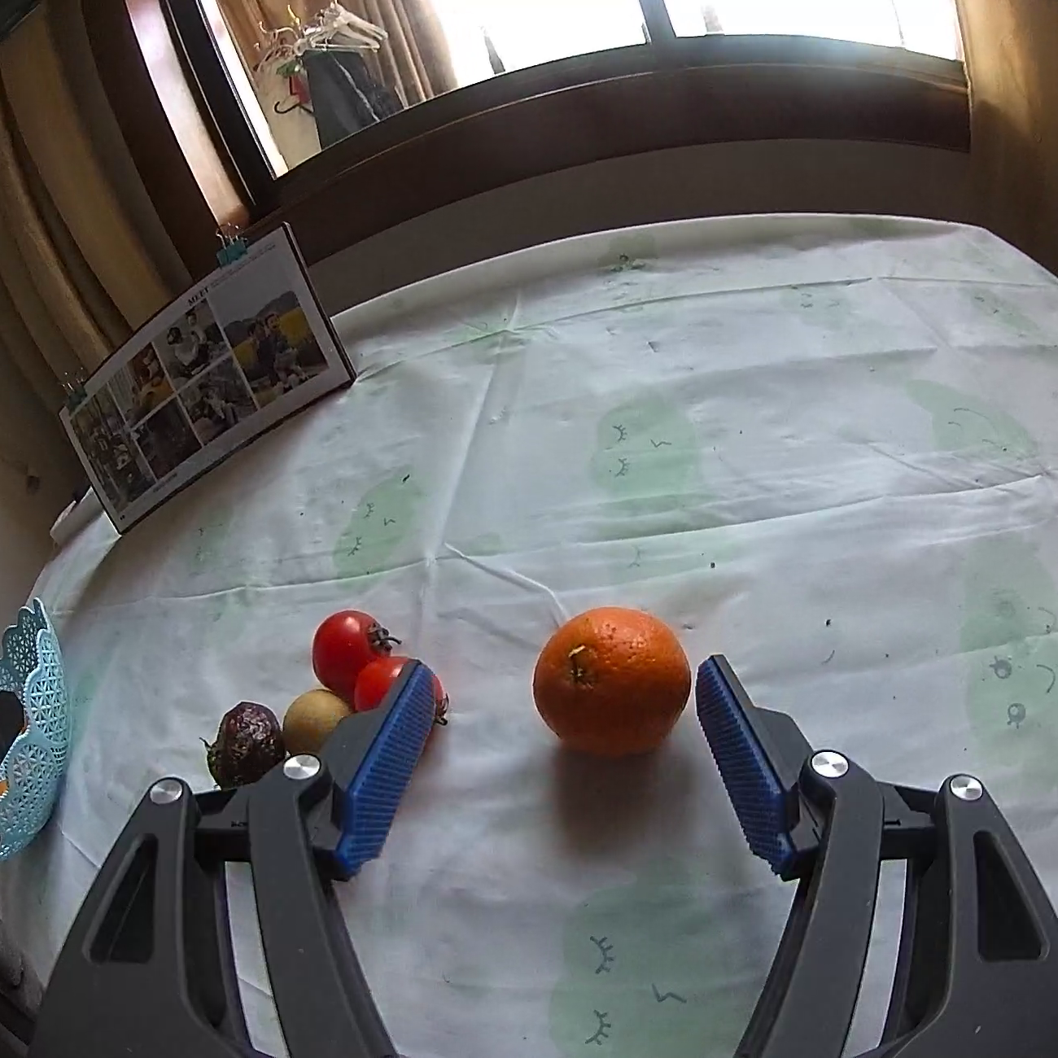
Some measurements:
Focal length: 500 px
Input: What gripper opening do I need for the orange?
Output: 3.7 cm
